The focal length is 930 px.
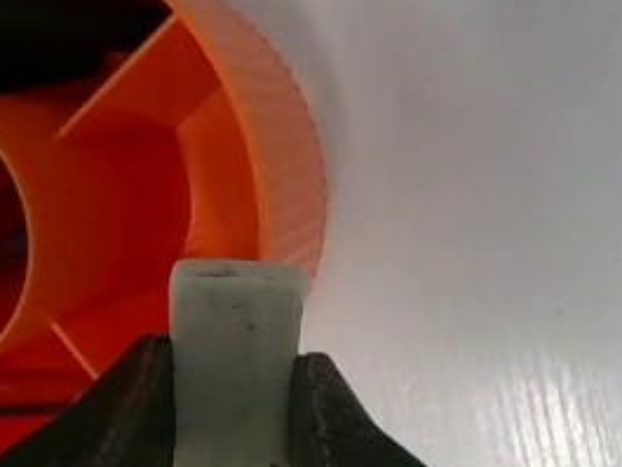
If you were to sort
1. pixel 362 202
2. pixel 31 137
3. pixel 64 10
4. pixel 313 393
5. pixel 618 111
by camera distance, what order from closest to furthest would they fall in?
pixel 313 393, pixel 31 137, pixel 64 10, pixel 618 111, pixel 362 202

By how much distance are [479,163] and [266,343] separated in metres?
0.16

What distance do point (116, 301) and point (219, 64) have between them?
0.07 metres

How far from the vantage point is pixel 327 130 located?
0.963 ft

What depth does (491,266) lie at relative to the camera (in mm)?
287

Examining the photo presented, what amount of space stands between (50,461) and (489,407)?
0.22m

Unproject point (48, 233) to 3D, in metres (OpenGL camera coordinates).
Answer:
(-0.057, 0.000, -0.198)

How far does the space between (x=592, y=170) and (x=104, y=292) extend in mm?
146

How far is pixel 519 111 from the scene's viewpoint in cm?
27.9

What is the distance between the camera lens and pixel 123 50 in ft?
0.82

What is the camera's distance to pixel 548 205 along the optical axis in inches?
11.05

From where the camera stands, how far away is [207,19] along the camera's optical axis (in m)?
0.21

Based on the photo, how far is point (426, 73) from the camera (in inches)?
11.20

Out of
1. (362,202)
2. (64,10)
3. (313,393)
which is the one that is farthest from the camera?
(362,202)

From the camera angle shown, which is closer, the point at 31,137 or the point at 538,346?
the point at 31,137

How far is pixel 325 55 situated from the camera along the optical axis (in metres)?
0.29

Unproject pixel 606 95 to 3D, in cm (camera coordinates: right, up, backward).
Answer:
(8.6, 4.0, -27.3)

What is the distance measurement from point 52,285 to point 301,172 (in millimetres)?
73

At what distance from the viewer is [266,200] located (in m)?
0.21

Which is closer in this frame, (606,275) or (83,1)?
(83,1)

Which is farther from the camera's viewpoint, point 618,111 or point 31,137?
point 618,111

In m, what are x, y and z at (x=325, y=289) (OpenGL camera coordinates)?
(0.004, -0.018, -0.300)

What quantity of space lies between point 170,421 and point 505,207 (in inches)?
6.63
